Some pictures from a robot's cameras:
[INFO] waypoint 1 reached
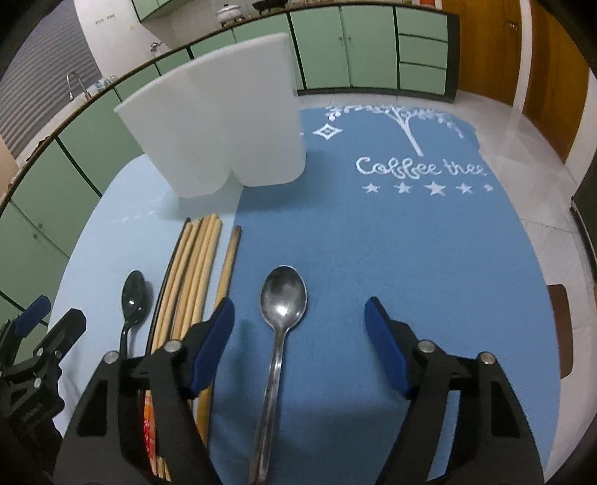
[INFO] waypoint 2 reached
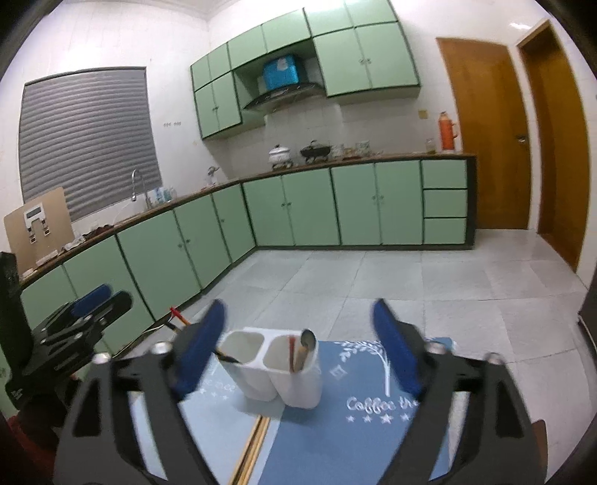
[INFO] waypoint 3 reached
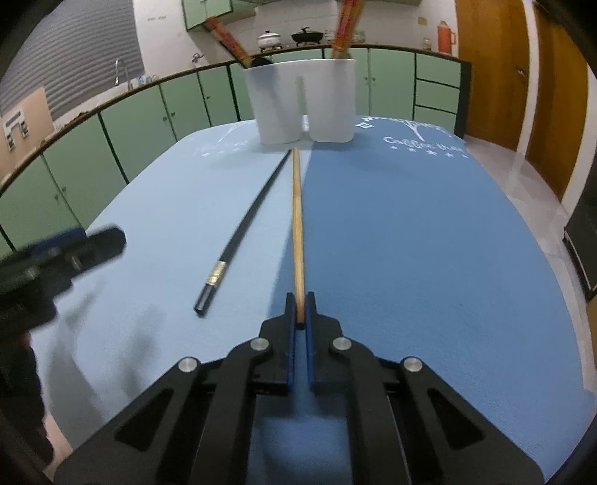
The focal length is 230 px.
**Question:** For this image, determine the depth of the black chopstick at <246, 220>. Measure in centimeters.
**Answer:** It's about 18.6 centimetres away.

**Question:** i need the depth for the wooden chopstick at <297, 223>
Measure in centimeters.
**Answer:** Looks like 17.2 centimetres.

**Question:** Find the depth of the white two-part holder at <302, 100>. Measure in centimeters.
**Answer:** It's about 26.8 centimetres away.

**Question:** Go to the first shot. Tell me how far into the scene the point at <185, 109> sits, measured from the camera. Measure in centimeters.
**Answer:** It's 13.2 centimetres away.

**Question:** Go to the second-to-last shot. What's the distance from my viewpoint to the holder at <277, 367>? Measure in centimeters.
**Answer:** Roughly 28.2 centimetres.

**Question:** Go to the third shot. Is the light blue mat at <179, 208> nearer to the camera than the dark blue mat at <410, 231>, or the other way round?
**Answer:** The nearer one is the dark blue mat.

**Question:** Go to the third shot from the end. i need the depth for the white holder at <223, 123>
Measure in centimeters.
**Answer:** It's roughly 14.4 centimetres from the lens.

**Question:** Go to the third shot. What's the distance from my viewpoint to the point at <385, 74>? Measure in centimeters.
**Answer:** The point at <385, 74> sits about 130.8 centimetres away.

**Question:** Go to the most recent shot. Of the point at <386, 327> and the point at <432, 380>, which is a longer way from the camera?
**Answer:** That would be the point at <386, 327>.

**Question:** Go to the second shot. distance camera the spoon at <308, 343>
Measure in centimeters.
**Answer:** I'd say 30.2 centimetres.

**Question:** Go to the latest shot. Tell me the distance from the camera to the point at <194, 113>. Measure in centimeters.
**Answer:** It's 147.9 centimetres away.

